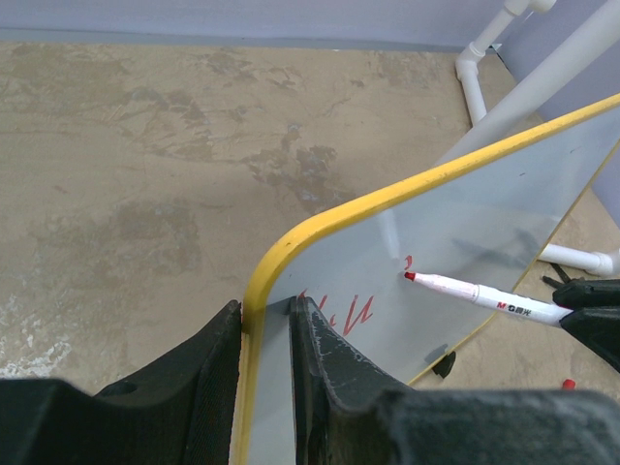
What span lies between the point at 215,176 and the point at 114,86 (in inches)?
5.84

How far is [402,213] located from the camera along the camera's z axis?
166mm

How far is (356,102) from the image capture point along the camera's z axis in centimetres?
59.7

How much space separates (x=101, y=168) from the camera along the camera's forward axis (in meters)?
0.391

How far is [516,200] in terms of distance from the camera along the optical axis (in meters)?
0.254

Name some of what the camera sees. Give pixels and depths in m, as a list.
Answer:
- marker (483, 292): 0.212 m

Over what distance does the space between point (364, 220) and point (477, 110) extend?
0.616 metres

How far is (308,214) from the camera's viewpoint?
1.532ft

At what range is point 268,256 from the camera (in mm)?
130

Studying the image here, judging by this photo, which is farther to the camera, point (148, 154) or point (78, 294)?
point (148, 154)

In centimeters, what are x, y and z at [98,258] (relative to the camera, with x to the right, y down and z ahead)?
(-18.3, 2.2, 35.1)

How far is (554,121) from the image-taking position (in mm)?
226

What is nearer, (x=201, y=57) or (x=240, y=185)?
(x=240, y=185)

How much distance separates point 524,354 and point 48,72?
2.039 ft

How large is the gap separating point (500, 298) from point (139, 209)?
317 mm

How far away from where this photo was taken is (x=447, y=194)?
18.4 cm

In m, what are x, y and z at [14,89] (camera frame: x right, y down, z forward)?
(-0.288, -0.139, 0.391)

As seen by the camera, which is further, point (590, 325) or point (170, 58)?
point (170, 58)
